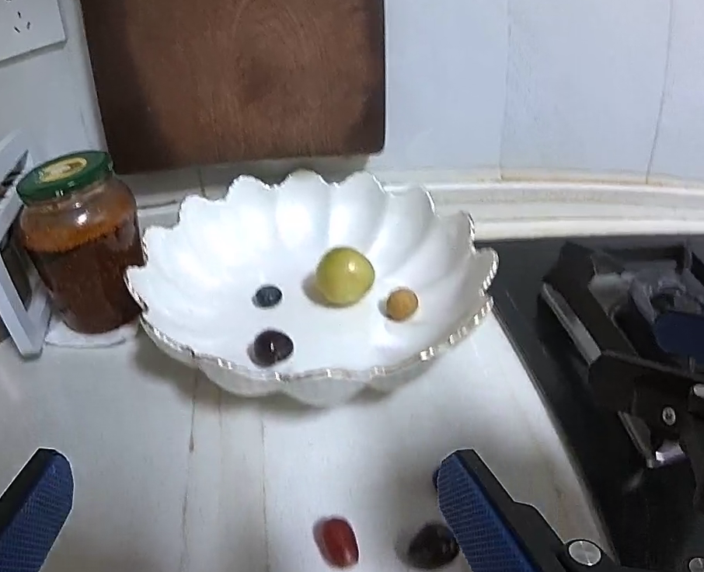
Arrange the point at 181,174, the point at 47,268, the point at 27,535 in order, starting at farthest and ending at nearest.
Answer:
the point at 181,174 → the point at 47,268 → the point at 27,535

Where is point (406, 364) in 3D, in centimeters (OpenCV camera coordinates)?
(3.2, 4.4, 27.1)

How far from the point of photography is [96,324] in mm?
367

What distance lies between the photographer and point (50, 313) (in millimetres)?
386

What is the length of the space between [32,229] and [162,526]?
24.2 cm

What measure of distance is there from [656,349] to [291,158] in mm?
387

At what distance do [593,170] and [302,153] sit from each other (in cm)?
38.0

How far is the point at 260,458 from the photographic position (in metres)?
0.289

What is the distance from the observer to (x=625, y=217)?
22.87 inches

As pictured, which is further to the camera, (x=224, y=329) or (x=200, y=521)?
(x=224, y=329)

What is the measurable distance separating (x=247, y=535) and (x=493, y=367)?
0.727 ft

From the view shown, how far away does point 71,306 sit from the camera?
1.143 feet

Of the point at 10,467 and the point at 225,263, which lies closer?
the point at 10,467

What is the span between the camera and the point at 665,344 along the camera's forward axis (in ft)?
0.593

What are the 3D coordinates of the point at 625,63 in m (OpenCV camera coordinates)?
(0.349, -0.271, 0.473)

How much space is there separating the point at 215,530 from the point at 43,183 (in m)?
0.279

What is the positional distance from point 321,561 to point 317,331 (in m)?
0.185

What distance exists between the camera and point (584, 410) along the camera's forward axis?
32.2 cm

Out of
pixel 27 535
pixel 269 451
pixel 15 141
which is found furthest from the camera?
pixel 15 141

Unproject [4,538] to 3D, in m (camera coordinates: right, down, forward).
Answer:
(-0.060, 0.045, 0.060)

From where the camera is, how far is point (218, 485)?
0.270m

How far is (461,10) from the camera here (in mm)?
418
